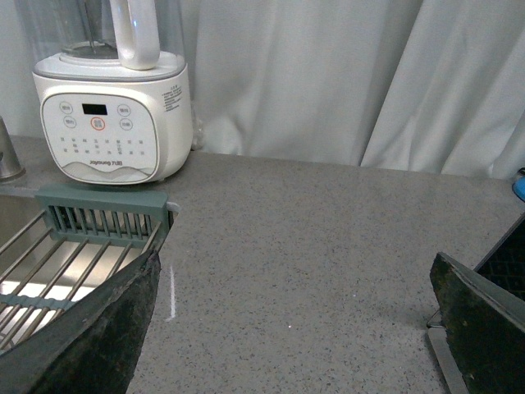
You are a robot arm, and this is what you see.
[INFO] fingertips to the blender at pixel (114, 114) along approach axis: 35.8 cm
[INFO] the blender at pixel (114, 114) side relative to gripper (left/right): left
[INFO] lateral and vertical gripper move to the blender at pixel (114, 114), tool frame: left: 20.8 cm, then down: 5.0 cm
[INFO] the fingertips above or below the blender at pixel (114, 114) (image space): below
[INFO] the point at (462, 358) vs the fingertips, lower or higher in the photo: lower
